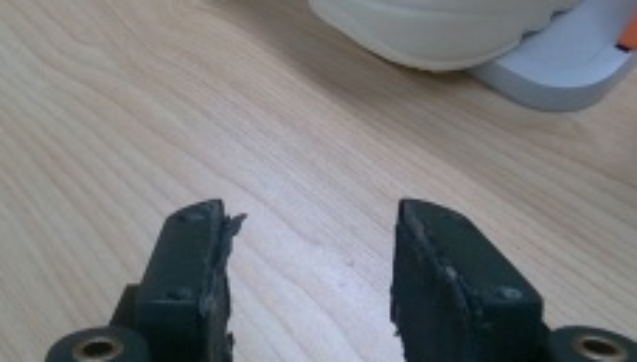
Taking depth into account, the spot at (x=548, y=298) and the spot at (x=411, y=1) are 4.1 inches apart.
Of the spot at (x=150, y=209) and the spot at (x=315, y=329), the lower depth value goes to the spot at (x=315, y=329).
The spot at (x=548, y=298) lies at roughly 7.5 inches from the camera.
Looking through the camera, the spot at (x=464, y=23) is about 8.3 inches away.
